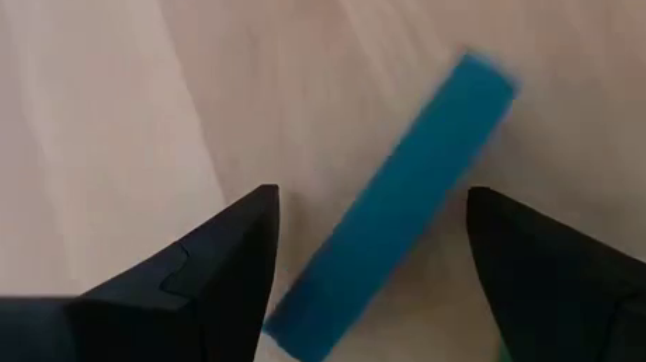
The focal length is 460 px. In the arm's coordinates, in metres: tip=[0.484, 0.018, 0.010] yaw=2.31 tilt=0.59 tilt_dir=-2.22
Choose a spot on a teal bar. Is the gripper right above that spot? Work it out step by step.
Teal bar: pixel (396, 205)
Going straight down, the gripper lands at: (378, 211)
Gap right in the picture: about 0.004 m
Gap up in the picture: about 0.000 m
Picture right, in the arm's axes = (cos(yaw), sin(yaw)) = (cos(2.31), sin(2.31)) = (-0.674, 0.739)
Picture up, in the arm's axes = (-sin(yaw), cos(yaw)) = (-0.739, -0.674)
Move = gap right * picture right + gap up * picture up = 0.004 * (-0.674, 0.739) + 0.000 * (-0.739, -0.674) = (-0.003, 0.003) m
Target = tip + move = (0.484, 0.018) + (-0.003, 0.003) = (0.481, 0.021) m
Length of the move = sqrt((-0.003)^2 + 0.003^2) = 0.004 m
Lined up (within 0.02 m)? 0.004 < 0.02, so yes
